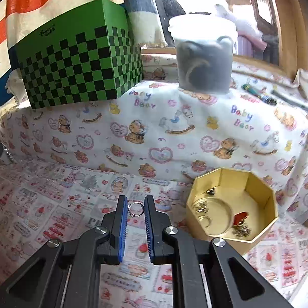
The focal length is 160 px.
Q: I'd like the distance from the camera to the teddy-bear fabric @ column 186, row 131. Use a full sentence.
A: Relative to the camera, the teddy-bear fabric @ column 186, row 131 sits at a depth of 209mm.
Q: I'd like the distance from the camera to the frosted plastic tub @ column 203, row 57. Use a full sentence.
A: Relative to the camera, the frosted plastic tub @ column 203, row 57 sits at a depth of 160mm.
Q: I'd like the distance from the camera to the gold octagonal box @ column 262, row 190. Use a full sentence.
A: Relative to the camera, the gold octagonal box @ column 262, row 190 sits at a depth of 185mm.
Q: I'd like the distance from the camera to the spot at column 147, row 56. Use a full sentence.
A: Relative to the camera, the spot at column 147, row 56 sits at a depth of 257mm.
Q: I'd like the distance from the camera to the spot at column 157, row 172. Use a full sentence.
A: Relative to the camera, the spot at column 157, row 172 sits at a depth of 261mm.
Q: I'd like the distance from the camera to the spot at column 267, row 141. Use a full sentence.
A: Relative to the camera, the spot at column 267, row 141 sits at a depth of 176mm.
